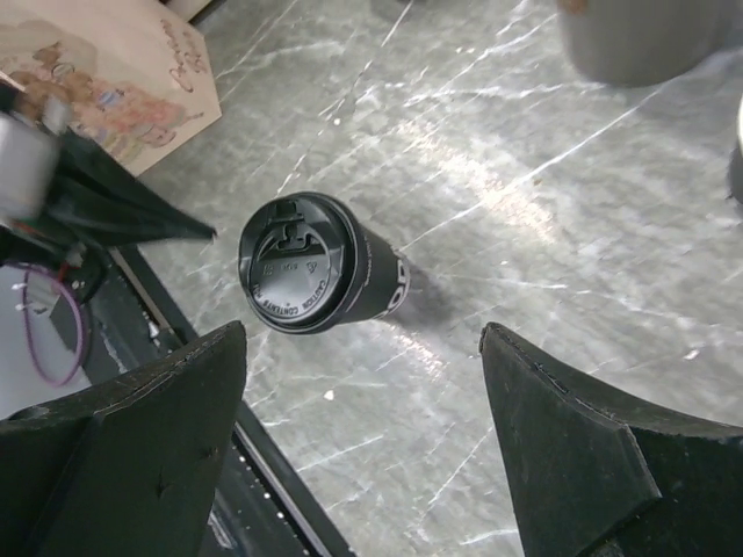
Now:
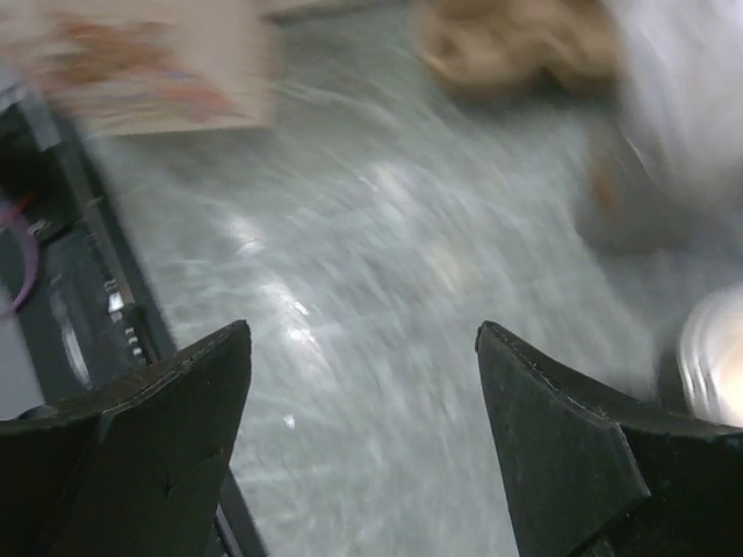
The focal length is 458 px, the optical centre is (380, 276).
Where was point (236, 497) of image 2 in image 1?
[301, 488]
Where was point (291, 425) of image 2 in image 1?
[332, 400]
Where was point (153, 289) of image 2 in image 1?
[180, 305]
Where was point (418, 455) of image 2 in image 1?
[472, 396]
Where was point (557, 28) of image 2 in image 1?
out of view
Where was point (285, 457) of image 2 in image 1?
[335, 436]
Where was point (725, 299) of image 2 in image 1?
out of view
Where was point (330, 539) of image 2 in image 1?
[402, 513]
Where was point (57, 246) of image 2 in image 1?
[96, 299]
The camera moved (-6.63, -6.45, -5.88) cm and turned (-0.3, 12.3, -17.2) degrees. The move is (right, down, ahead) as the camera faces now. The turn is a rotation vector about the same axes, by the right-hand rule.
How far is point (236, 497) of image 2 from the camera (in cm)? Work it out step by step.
Match in image 1: (301, 488)
Lens distortion: small
Without the rotation = (301, 488) rotated by (0.3, -12.3, 17.2) degrees = (130, 451)
Disparity in x = 130 - 236 = -106 px
Pixels from centre = 130 - 380 = -250 px
Depth = (focal length * move right - pixels from centre * move ahead) / disparity = (458 * (-6.63) - (-250) * (-5.88)) / (-106) = (-3036.54 - 1470) / (-106) = -4506.54 / (-106) = 42.5 cm
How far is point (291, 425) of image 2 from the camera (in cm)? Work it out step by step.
Match in image 1: (332, 400)
Lens distortion: small
Without the rotation = (332, 400) rotated by (0.3, -12.3, 17.2) degrees = (193, 368)
Disparity in x = 193 - 291 = -98 px
Pixels from centre = 193 - 380 = -187 px
Depth = (focal length * move right - pixels from centre * move ahead) / disparity = (458 * (-6.63) - (-187) * (-5.88)) / (-98) = (-3036.54 - 1099.56) / (-98) = -4136.1 / (-98) = 42.2 cm
